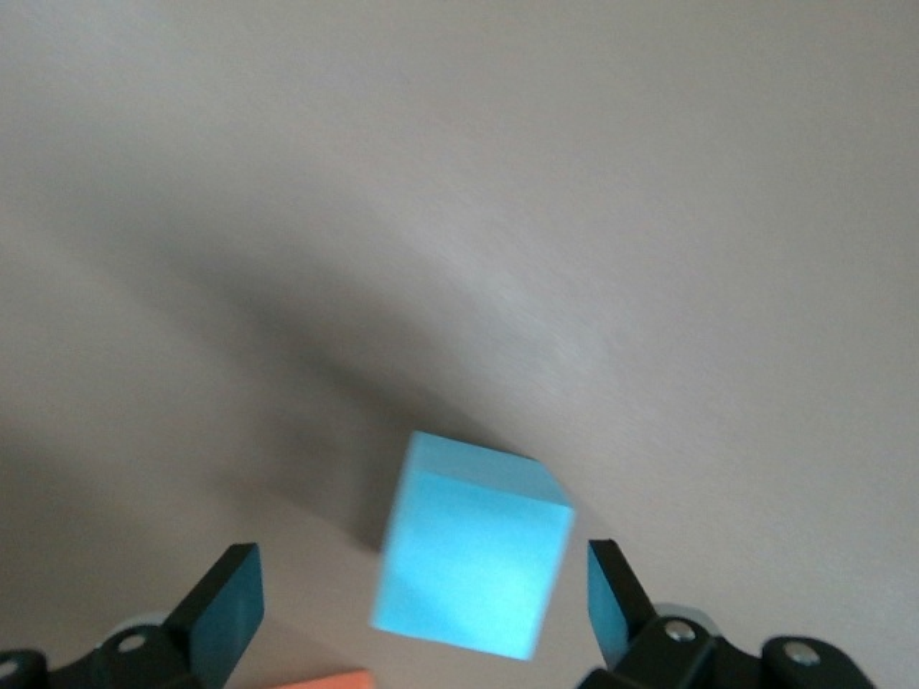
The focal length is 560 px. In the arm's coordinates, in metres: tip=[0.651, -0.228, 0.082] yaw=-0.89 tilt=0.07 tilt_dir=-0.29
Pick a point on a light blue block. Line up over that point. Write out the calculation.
Light blue block: at (480, 520)
Where the gripper would land: (426, 521)
Gap right in the image ≈ 0.018 m
Gap up in the image ≈ 0.001 m
Image right, in the arm's axes = (cos(yaw), sin(yaw)) = (cos(-0.89), sin(-0.89)) = (0.629, -0.777)
Image up, in the arm's axes = (-sin(yaw), cos(yaw)) = (0.777, 0.629)
Move = gap right × image right + gap up × image up = 0.018 × (0.629, -0.777) + 0.001 × (0.777, 0.629) = (0.012, -0.013) m
New position = tip + move = (0.651, -0.228) + (0.012, -0.013) = (0.663, -0.241) m
Distance to move = √(0.012² + (-0.013)²) = 0.018 m
Lined up to begin with (within 0.02 m)? 0.018 < 0.02, so yes
